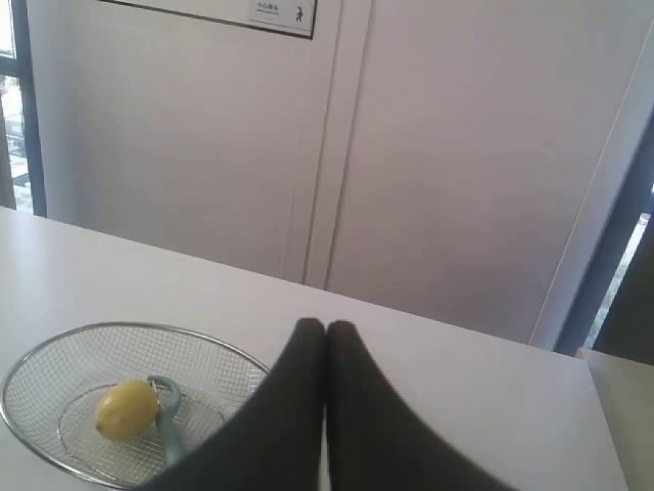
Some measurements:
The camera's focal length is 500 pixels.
The range from the camera to the point at (x=68, y=295) is 78.4 cm.
Seen from the camera, the point at (x=354, y=238) lies at a depth of 114.4 cm.
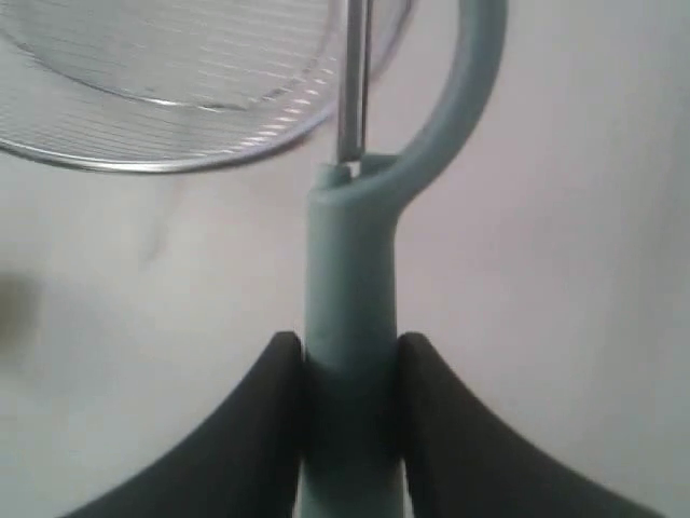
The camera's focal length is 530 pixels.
The range from the camera to the peeler located at (x=350, y=271) is 10.5 cm.
Seen from the camera, the point at (x=141, y=92) lies at a depth of 28.9 cm.
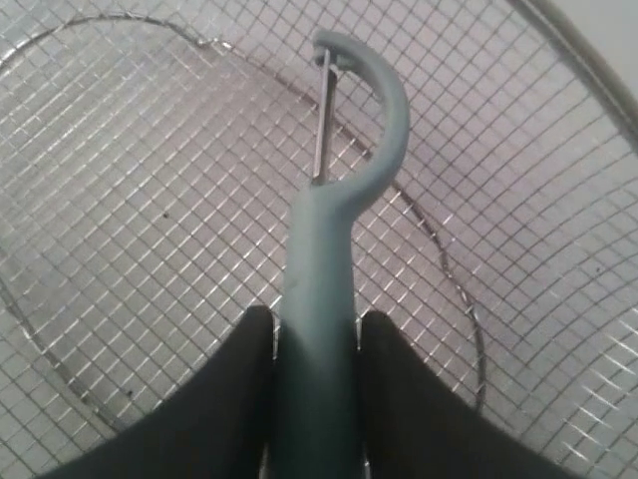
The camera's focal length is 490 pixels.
The range from the camera to the point at (x=381, y=384) is 8.5 cm.
Seen from the camera, the point at (x=402, y=382) lies at a depth of 8.1 cm.
